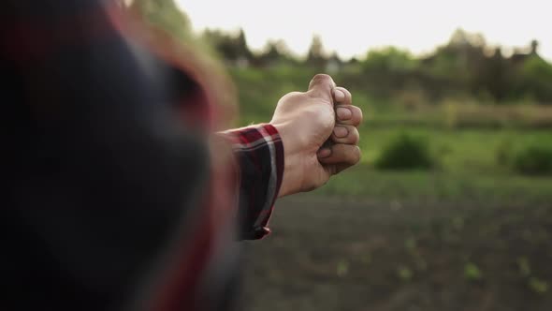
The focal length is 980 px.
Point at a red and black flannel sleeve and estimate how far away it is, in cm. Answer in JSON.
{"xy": [256, 176], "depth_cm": 97.0}
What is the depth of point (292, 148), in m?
1.09
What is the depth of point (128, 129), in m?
0.75
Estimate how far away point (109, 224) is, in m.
0.76
